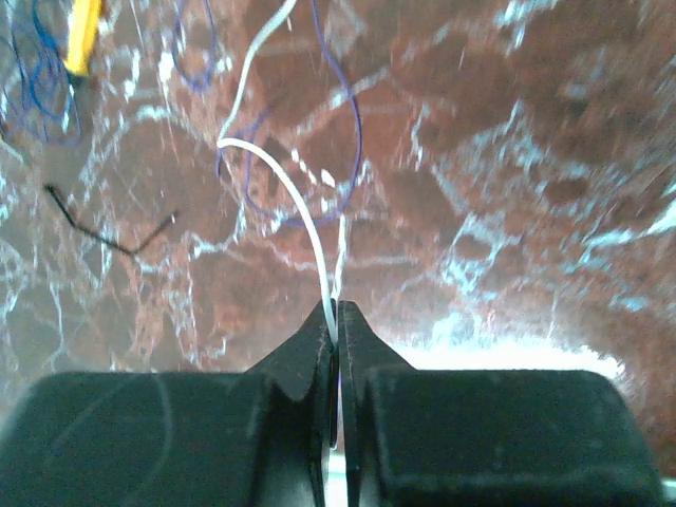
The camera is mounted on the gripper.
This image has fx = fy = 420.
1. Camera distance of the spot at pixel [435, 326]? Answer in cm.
Approximately 24.8 centimetres.
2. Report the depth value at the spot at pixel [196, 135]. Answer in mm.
Approximately 325 millimetres.
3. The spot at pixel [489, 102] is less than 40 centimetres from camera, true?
Yes.
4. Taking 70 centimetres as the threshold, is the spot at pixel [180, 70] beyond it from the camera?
No.
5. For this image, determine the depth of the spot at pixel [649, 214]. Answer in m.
Approximately 0.186 metres.
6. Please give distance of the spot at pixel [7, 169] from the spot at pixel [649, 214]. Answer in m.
Approximately 0.632 metres.
